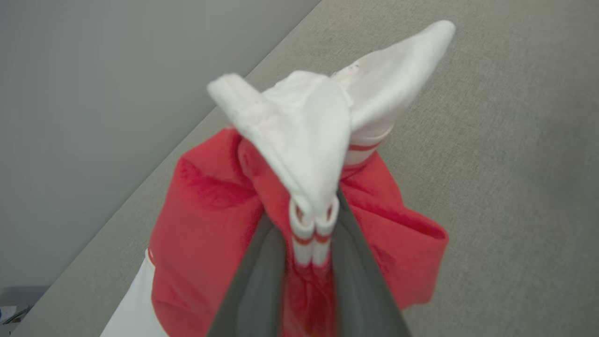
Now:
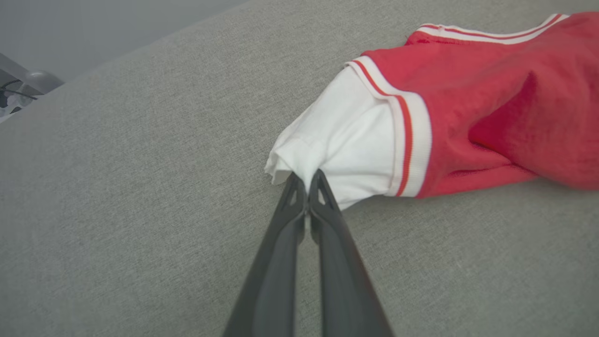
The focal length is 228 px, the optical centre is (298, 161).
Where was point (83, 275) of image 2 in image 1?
out of view
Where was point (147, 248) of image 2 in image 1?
out of view
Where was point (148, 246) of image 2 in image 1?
out of view
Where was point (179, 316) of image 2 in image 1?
out of view
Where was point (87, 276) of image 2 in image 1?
out of view
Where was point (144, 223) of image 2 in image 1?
out of view
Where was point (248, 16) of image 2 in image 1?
[145, 201]
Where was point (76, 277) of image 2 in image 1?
out of view
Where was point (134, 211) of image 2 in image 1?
out of view
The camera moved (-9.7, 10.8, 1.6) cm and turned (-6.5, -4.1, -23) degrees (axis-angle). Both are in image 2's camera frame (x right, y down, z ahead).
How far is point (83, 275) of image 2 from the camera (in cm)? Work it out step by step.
In image 1: out of view, so can't triangulate
Depth by eye ~ 15.8 cm
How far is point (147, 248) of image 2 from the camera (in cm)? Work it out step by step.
In image 1: out of view, so can't triangulate
Depth by eye ~ 16.1 cm
